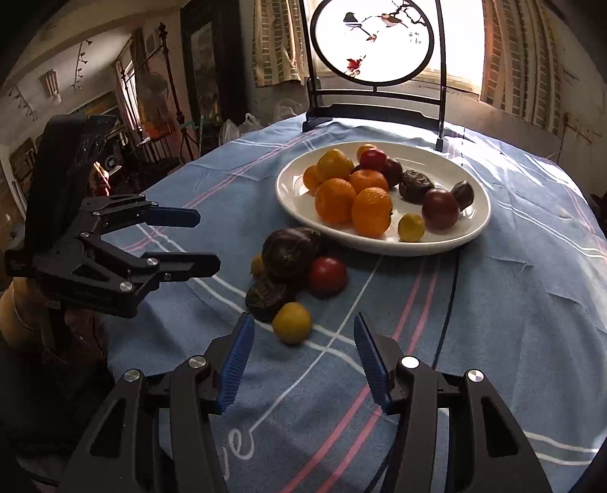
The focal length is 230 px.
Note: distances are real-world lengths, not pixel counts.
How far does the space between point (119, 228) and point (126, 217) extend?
0.039 feet

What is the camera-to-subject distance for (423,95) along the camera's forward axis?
0.857 meters

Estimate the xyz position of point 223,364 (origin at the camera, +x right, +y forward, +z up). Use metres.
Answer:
(-0.030, 0.077, -0.039)

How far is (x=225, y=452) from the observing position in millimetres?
91

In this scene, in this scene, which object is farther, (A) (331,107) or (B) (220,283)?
(A) (331,107)

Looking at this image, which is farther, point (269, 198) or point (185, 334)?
point (269, 198)

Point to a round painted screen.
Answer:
(374,42)

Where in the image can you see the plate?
(470, 235)

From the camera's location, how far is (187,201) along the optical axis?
334 millimetres

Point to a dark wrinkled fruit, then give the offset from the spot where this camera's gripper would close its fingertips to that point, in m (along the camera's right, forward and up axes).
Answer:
(266, 298), offset (-0.029, 0.036, 0.008)

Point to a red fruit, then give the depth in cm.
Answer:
(327, 276), 16.5 cm

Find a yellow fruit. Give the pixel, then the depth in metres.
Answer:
[291,322], 0.144 metres

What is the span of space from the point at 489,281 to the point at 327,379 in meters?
0.161

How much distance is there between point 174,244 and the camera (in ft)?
0.836

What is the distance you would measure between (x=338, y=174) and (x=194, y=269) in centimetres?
16.7

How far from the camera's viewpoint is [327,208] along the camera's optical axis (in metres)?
0.215

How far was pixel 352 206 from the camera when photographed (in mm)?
201

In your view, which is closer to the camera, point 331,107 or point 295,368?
point 295,368

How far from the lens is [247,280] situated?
201 millimetres

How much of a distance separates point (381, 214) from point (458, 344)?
122 millimetres

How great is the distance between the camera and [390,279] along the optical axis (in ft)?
0.601

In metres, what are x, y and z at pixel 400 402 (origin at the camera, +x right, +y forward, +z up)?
(0.031, 0.061, -0.047)
